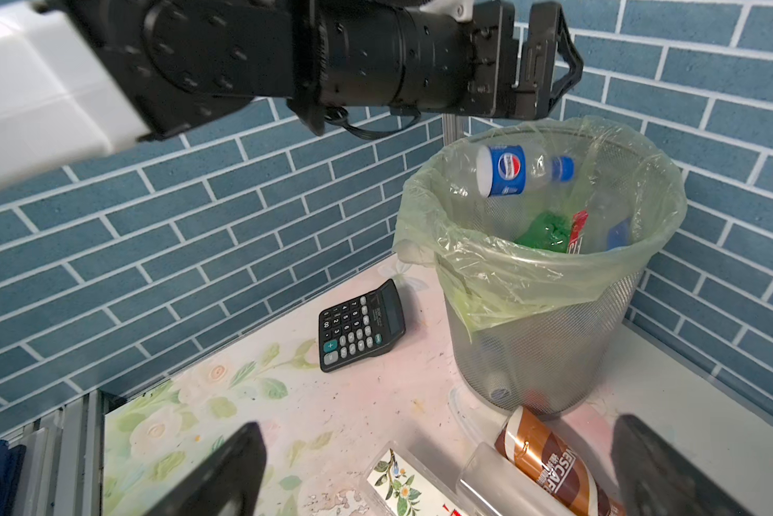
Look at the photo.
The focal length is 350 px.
If columns are counted from the image's left edge, is the brown-wrapped bottle at (549, 461)'s column number minus the white-labelled bottle at (407, 487)'s positive or negative?
Positive

Of the white-labelled bottle at (407, 487) and the brown-wrapped bottle at (549, 461), how many sit further right in the photo than the brown-wrapped bottle at (549, 461): none or one?
None

